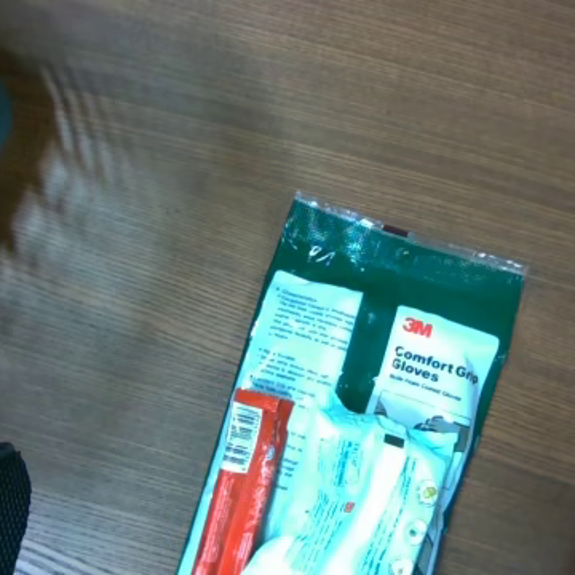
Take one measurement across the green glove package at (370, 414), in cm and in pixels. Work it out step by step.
Real size ≈ 13.7 cm
Opposite edges: (238, 373), (475, 447)
Apparent size = sqrt((475 - 238)^2 + (447 - 373)^2) = 248 px
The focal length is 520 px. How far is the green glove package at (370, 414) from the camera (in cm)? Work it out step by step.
Distance from the camera = focal length * real size / apparent size = 520 * 13.7 / 248 = 28.7 cm
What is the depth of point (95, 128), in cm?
31.4
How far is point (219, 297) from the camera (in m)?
0.30
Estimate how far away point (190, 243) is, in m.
0.30
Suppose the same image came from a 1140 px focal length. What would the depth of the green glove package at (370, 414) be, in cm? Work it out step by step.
Distance from the camera = focal length * real size / apparent size = 1140 * 13.7 / 248 = 63.0 cm
